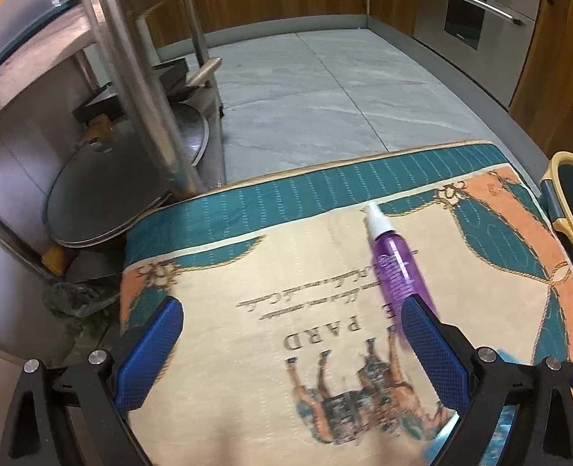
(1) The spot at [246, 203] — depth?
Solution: 27.4 cm
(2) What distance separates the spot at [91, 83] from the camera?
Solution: 54.7 cm
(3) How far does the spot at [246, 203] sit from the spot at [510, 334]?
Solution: 29.5 cm
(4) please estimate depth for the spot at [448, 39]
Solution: 68.0 cm
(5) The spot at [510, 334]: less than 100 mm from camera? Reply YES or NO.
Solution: NO
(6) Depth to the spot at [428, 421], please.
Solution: 15.3 cm
